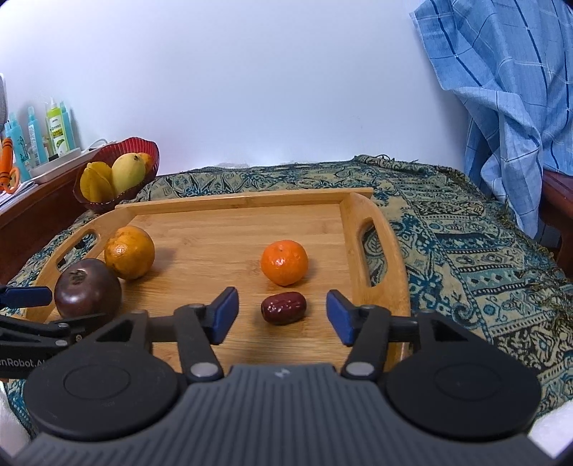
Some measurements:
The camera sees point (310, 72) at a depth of 21.4 in.
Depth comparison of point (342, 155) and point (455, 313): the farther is point (342, 155).
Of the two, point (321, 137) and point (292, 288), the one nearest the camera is point (292, 288).
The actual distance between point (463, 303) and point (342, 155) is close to 20.5 in.
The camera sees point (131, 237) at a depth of 8.5 in.
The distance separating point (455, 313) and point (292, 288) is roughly 5.3 in.
